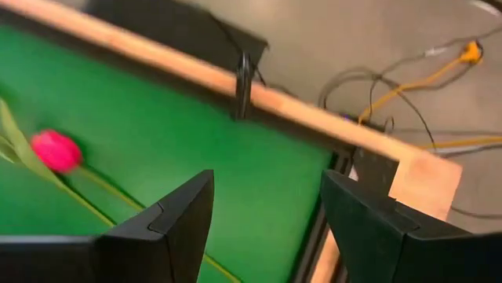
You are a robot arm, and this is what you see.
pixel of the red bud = (55, 149)
